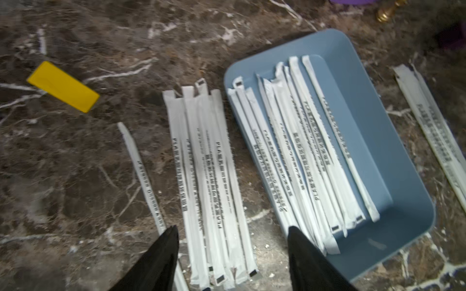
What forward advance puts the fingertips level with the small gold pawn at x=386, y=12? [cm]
~27.1 cm
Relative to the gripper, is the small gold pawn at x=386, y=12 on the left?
No
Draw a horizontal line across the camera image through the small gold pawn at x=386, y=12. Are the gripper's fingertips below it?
Yes
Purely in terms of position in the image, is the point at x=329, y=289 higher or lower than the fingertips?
Lower
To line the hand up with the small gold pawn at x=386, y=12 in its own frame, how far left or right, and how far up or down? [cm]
26.3 cm to the right, then 14.5 cm up
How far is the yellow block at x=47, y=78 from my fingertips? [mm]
~260 mm
